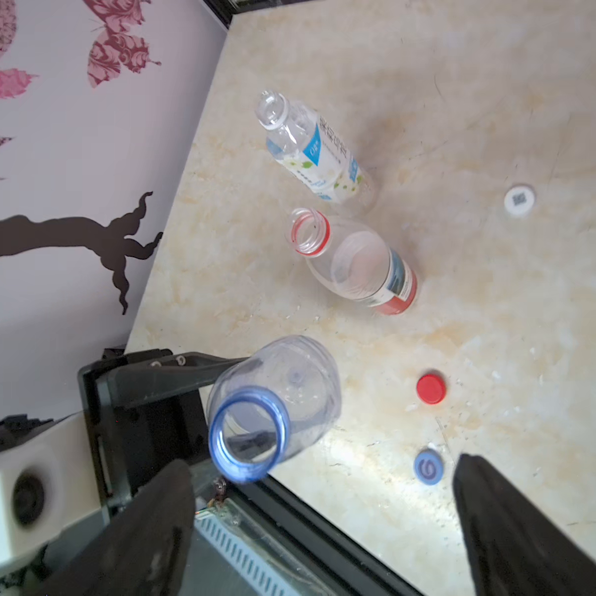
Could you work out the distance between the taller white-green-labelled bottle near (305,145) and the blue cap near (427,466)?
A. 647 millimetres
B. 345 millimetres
B

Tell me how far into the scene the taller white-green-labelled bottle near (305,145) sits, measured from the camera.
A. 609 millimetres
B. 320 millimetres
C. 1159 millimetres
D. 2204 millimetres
B

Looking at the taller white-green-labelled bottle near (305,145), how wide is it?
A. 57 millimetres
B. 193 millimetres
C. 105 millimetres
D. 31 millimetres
A

